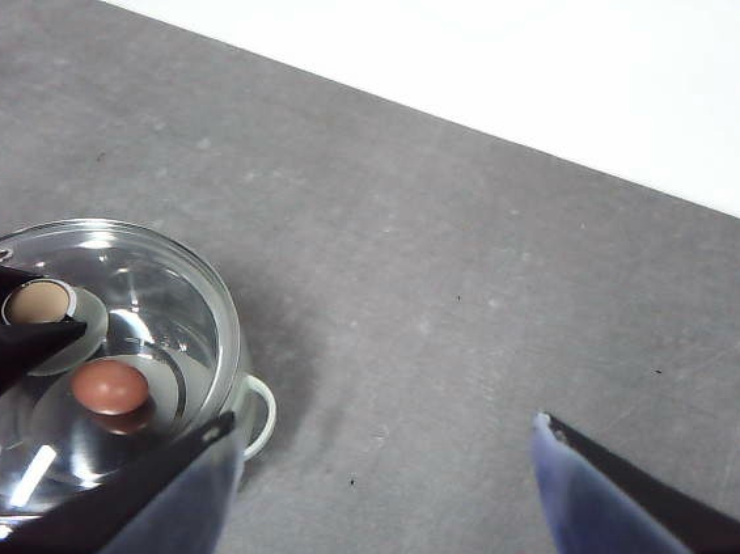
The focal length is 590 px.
**Question:** Check whether the lid lies right of the TCP.
(a) Yes
(b) No
**Answer:** (b)

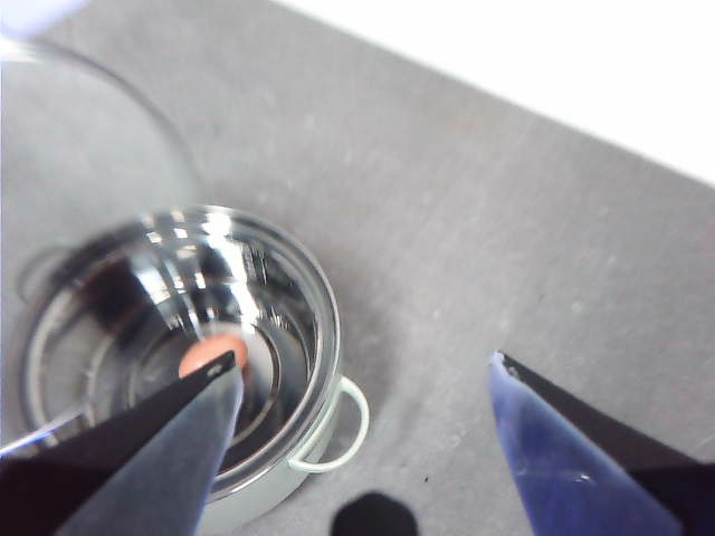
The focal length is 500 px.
**Question:** Check whether the egg lies right of the TCP.
(a) Yes
(b) No
**Answer:** (b)

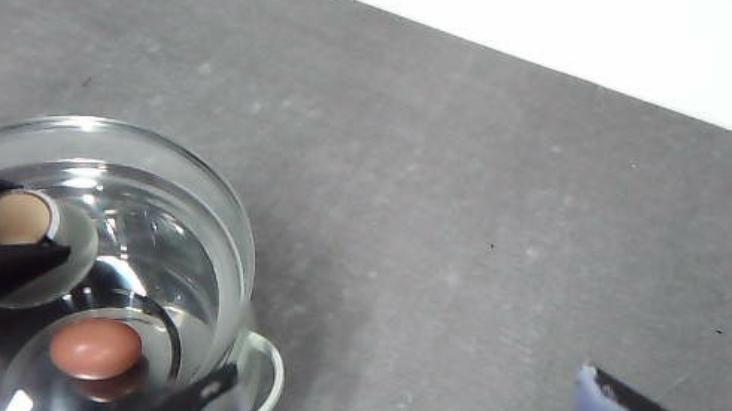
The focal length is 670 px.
**Question:** Check whether the egg at (94, 349) lies right of the TCP.
(a) Yes
(b) No
**Answer:** (b)

